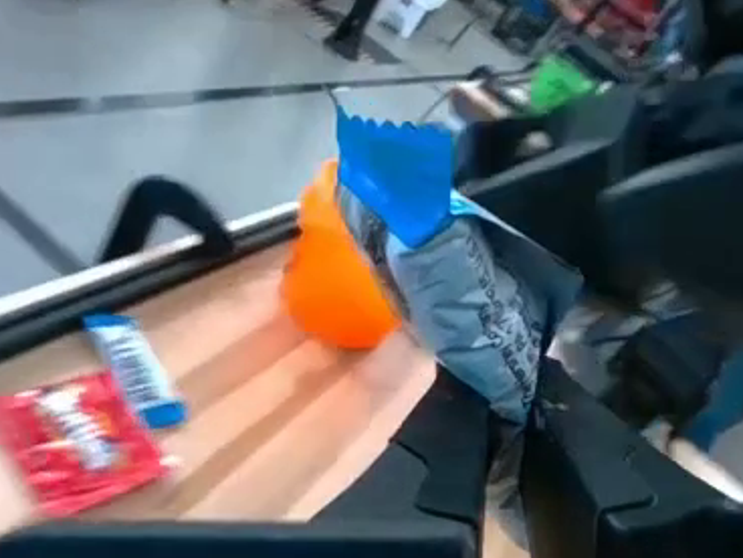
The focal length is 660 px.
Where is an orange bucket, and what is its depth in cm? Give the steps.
Location: (334, 296)
Edge pixels: (301, 210), (356, 349)
Size in the image = √((356 − 301)² + (349 − 210)²) = 149 px
Physical size ≈ 12.9 cm
Depth = focal length × physical size ÷ size in the image = 660 × 12.9 ÷ 149 = 57.1 cm
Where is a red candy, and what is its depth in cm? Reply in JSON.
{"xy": [81, 447], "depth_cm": 36.2}
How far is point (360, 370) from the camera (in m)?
0.562
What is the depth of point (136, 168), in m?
2.152
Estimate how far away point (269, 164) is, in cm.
272.1
